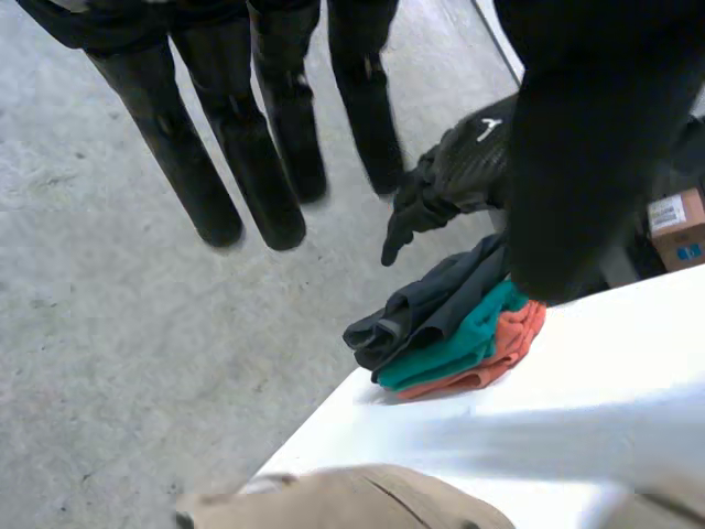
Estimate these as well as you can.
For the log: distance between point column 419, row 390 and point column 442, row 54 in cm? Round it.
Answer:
~157cm
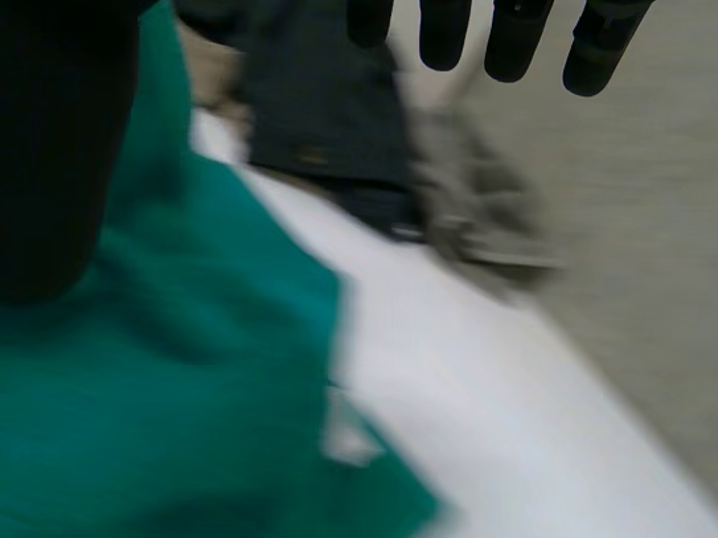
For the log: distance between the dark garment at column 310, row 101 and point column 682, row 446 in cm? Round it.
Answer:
~49cm
